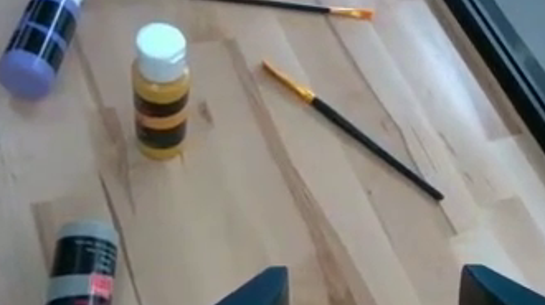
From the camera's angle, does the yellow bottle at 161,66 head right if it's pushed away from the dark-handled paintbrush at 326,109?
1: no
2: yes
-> 1
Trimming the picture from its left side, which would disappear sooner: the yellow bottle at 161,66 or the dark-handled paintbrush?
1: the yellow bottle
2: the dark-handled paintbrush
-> 1
